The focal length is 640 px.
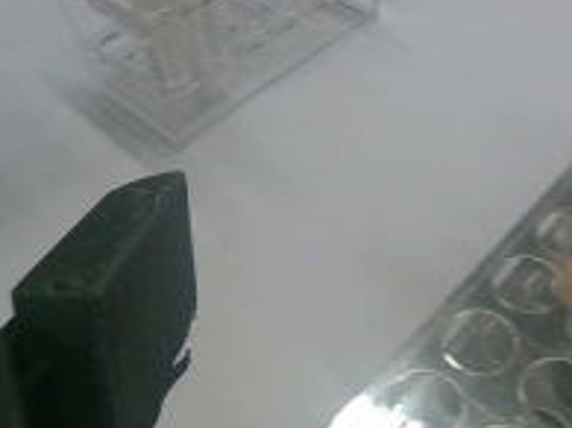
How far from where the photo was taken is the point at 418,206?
0.955ft

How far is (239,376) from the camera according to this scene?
0.249m

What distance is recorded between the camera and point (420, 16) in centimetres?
39.0

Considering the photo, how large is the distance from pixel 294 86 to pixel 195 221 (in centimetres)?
10.4

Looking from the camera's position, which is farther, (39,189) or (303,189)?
(39,189)

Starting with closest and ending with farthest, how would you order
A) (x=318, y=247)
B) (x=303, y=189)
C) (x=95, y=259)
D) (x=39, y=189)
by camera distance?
1. (x=95, y=259)
2. (x=318, y=247)
3. (x=303, y=189)
4. (x=39, y=189)

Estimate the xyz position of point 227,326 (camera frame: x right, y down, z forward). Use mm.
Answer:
(-23, 46, 264)

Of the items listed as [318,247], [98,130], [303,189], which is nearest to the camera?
[318,247]

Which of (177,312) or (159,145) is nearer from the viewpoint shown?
(177,312)

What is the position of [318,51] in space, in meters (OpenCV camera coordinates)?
(0.020, -0.096, 0.377)

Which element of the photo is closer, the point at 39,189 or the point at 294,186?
the point at 294,186

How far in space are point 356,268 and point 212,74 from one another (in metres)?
0.133

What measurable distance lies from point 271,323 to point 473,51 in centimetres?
20.5

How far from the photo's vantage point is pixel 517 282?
0.171m

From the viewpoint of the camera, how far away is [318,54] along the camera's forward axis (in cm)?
37.6

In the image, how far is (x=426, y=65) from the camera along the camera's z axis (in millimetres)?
357

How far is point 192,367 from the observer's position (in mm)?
255

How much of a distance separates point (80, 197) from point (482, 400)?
23.4 centimetres

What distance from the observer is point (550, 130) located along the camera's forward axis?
1.019 ft

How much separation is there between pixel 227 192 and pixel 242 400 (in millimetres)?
109

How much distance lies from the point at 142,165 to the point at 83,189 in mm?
30

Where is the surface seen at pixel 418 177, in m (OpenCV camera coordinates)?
(0.064, -0.018, 0.303)

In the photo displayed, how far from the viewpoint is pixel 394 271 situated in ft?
0.885
